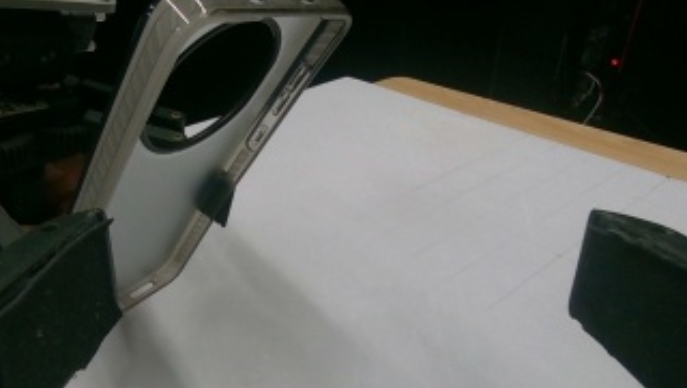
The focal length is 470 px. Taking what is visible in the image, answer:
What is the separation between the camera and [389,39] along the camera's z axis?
5.002 feet

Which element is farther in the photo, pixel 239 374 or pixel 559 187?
pixel 559 187

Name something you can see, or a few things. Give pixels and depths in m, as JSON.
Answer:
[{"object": "case", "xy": [172, 157], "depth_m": 0.155}]

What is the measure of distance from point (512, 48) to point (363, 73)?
1.496 feet

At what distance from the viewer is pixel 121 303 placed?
0.219m

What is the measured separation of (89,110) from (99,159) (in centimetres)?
12.7

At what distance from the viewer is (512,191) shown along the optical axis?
0.379 metres

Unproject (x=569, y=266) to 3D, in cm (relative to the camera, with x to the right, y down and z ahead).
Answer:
(13.9, 4.6, 29.9)

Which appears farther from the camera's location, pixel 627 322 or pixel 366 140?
pixel 366 140

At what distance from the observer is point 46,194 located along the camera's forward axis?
0.224 m

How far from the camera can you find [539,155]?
0.431 m

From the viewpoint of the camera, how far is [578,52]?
1854 millimetres

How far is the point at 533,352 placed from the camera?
0.794ft

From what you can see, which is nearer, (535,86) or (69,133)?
(69,133)

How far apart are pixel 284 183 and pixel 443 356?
0.215m

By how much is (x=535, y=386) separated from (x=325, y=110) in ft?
1.305

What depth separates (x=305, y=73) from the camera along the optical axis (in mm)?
165

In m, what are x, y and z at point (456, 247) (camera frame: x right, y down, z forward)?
(0.075, 0.036, 0.320)
